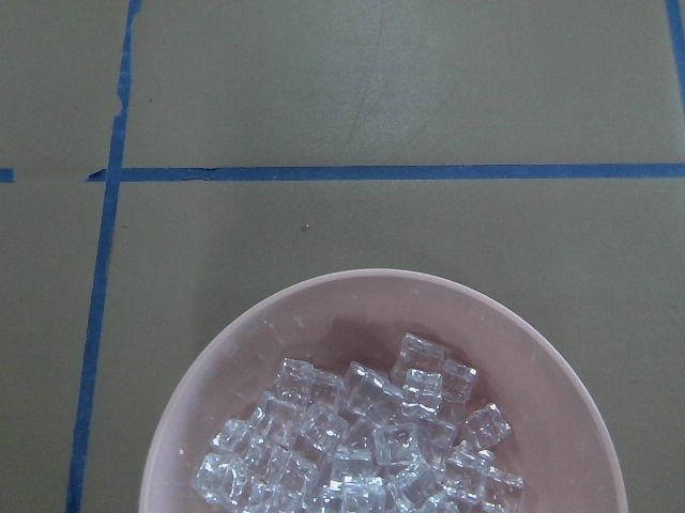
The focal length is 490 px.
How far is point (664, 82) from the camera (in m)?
0.354
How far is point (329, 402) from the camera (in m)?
0.279
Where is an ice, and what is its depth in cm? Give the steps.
Pixel: (422, 355)
Edge pixels: (398, 357), (439, 371)
Span in pixels = sqrt((439 - 398)^2 + (371 - 357)^2) = 43 px
Physical span ≈ 2.4 cm
Depth = focal length * physical span / span in pixels = 490 * 2.4 / 43 = 27.3 cm
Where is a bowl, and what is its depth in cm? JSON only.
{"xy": [332, 320], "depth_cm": 27.0}
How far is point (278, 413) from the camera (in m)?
0.278
